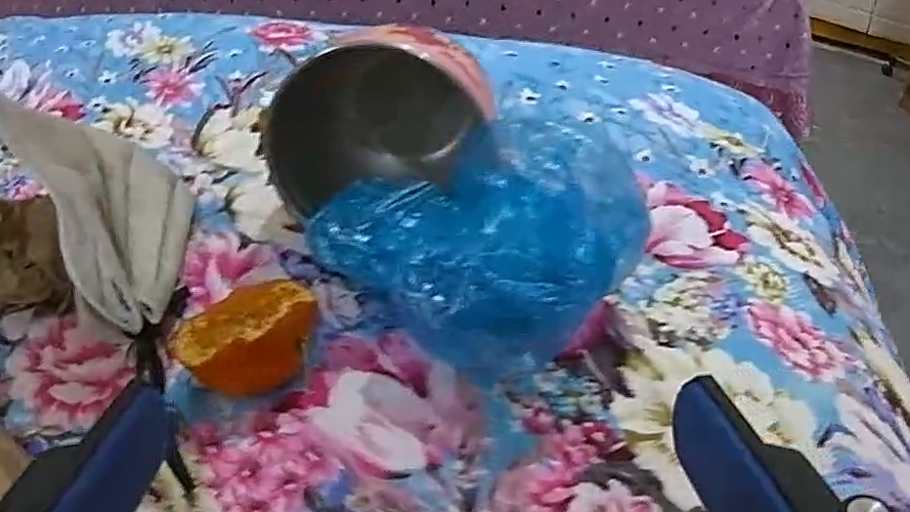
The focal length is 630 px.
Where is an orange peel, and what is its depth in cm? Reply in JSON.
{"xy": [247, 336], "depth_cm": 16.0}
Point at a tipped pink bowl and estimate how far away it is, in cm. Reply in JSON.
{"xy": [385, 121], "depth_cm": 19.7}
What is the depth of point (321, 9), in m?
0.872
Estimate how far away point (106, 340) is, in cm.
16.6
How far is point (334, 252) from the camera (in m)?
0.186
